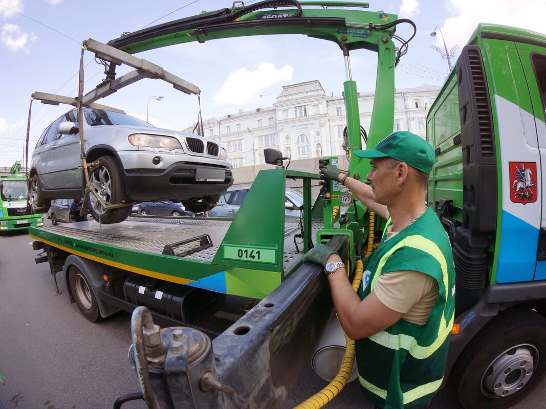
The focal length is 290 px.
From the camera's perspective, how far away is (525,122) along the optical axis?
71.2 inches

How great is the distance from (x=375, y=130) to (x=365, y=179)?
744 mm

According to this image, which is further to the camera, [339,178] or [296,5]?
[296,5]

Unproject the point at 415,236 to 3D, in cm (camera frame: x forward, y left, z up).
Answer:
(112, -56, -12)

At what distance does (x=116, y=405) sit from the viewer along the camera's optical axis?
780 millimetres

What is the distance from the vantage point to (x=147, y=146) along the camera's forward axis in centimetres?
377

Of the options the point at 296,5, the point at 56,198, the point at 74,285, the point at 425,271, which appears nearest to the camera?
the point at 425,271

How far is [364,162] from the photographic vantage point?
11.4 feet

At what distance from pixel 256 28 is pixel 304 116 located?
52.1 m

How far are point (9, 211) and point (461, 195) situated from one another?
17.4 meters

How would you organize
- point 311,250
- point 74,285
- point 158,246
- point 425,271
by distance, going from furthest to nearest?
point 74,285
point 158,246
point 311,250
point 425,271

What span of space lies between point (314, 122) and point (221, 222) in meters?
50.6

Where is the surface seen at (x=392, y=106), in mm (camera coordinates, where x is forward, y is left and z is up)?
(3735, -1546, 1274)

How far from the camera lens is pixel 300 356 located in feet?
4.09

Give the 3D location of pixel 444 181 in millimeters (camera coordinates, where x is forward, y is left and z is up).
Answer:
(2752, -1647, 218)

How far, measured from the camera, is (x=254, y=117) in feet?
199

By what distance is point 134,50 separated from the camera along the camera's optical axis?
5.05m

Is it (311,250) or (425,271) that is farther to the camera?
(311,250)

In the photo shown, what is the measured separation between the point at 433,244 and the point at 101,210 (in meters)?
4.07

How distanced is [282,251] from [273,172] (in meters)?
0.51

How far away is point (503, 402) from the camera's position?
2.18m

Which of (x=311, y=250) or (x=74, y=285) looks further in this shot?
(x=74, y=285)

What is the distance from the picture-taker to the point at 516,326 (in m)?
1.95
